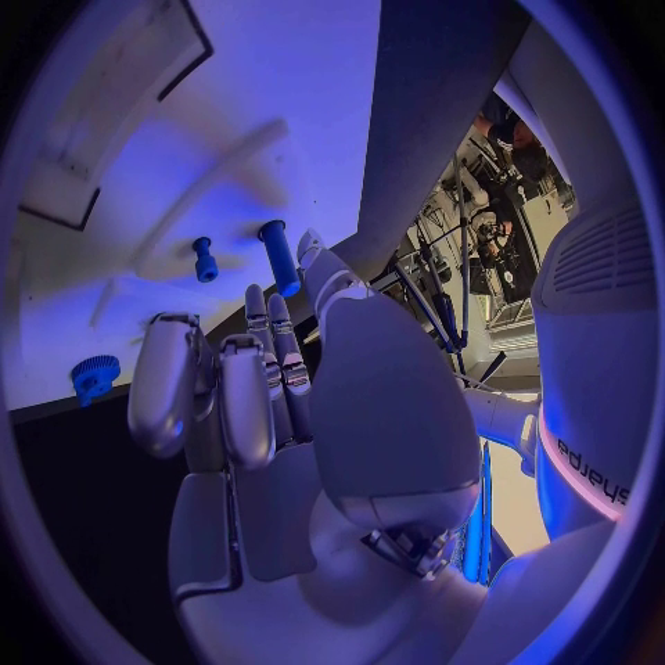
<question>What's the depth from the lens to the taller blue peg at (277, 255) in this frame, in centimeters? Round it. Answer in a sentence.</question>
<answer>Measured from the camera, the taller blue peg at (277, 255) is 12 centimeters away.</answer>
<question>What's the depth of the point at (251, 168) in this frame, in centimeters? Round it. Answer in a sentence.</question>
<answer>Measured from the camera, the point at (251, 168) is 8 centimeters away.</answer>
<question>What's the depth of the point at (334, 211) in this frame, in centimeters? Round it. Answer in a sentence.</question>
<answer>Measured from the camera, the point at (334, 211) is 16 centimeters away.</answer>
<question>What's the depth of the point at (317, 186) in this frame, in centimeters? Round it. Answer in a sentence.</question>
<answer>Measured from the camera, the point at (317, 186) is 12 centimeters away.</answer>
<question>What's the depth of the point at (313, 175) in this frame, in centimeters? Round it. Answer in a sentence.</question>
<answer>Measured from the camera, the point at (313, 175) is 11 centimeters away.</answer>
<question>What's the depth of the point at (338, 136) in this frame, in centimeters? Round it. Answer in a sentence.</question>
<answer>Measured from the camera, the point at (338, 136) is 9 centimeters away.</answer>
